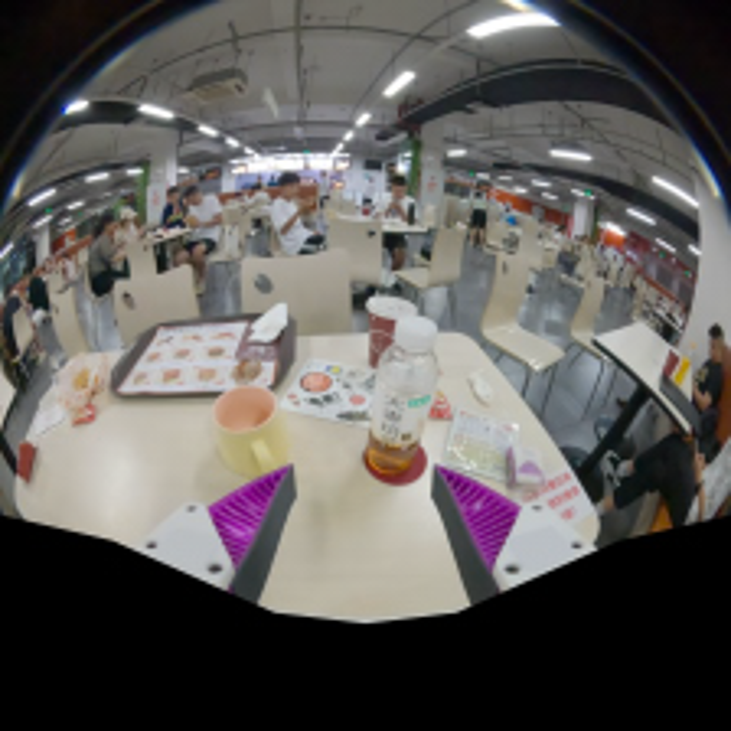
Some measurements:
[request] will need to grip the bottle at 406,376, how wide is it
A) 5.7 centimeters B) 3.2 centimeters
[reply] A
